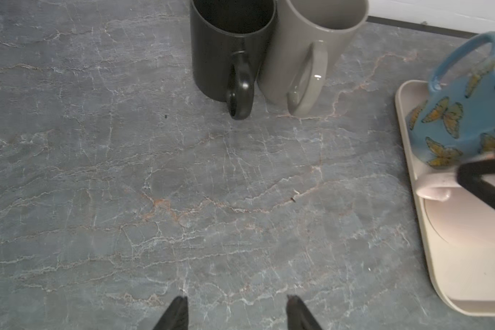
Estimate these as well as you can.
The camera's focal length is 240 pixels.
**Question:** Do I correct left or right to get aligned with the tray at pixel (479, 292)?
**Answer:** right

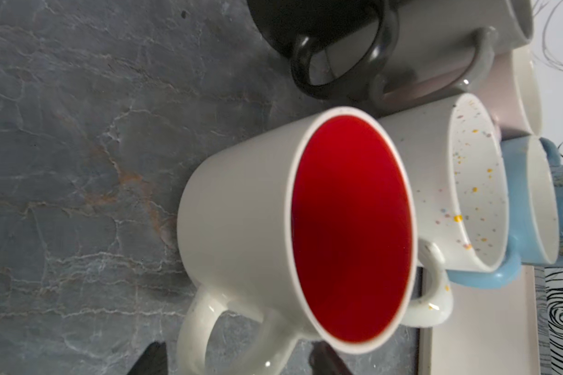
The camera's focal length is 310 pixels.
**Question:** Do I correct left or right to get aligned with the speckled white mug at pixel (437, 184)?
**Answer:** right

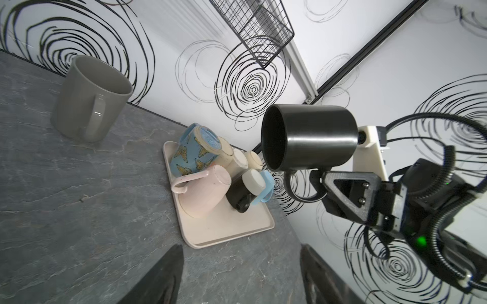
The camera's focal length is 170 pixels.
**Question:** Do I correct left or right to get aligned with the blue butterfly mug at pixel (195, 150)?
**Answer:** left

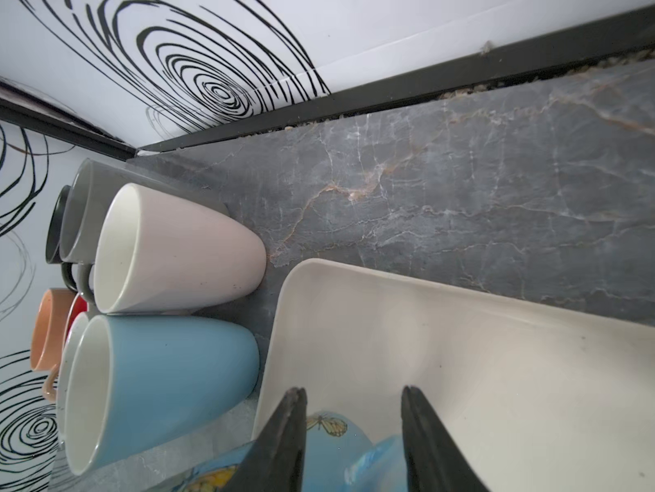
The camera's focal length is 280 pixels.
**Question:** Do I correct left or right to get aligned with the cream mug at pixel (173, 251)?
**Answer:** left

